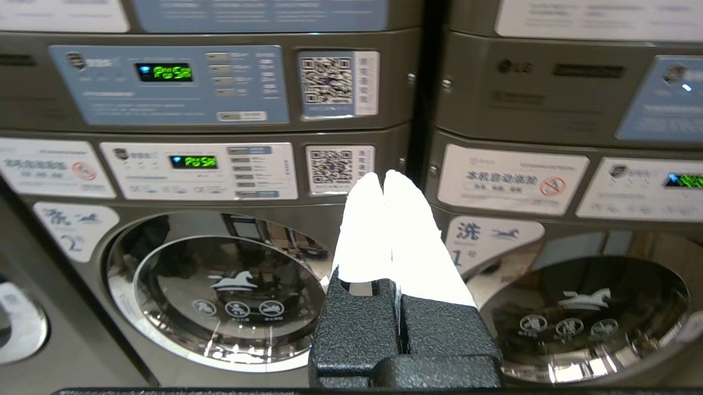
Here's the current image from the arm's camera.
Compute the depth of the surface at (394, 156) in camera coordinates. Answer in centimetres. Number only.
56.5
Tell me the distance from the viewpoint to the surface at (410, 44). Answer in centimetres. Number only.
46.4
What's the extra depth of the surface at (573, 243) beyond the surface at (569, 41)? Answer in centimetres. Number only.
20.2
